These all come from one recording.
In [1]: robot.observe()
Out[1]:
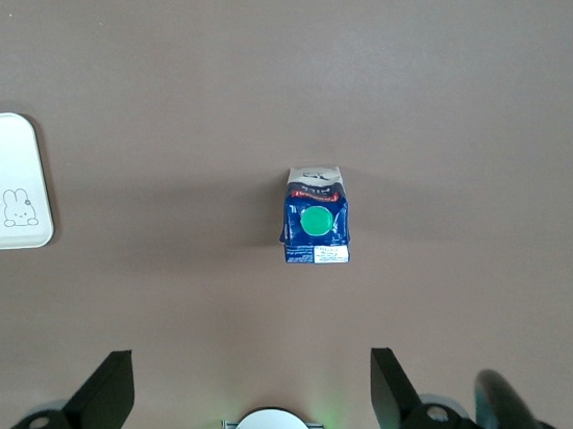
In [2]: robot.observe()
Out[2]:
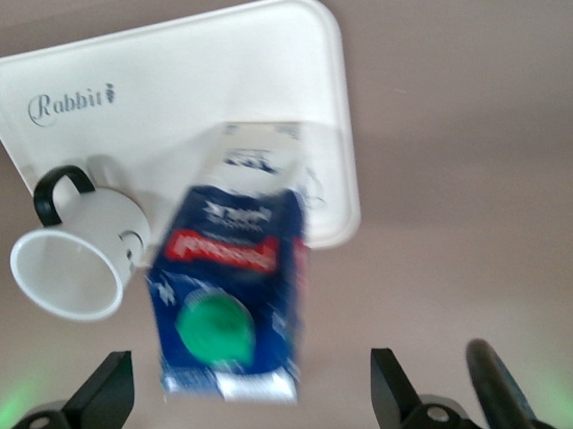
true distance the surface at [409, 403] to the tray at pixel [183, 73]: 11.4 inches
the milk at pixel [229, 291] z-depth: 7.1 inches
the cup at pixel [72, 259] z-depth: 14.1 inches
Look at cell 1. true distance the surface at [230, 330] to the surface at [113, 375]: 23.2 inches
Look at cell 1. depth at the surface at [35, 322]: 28.1 inches
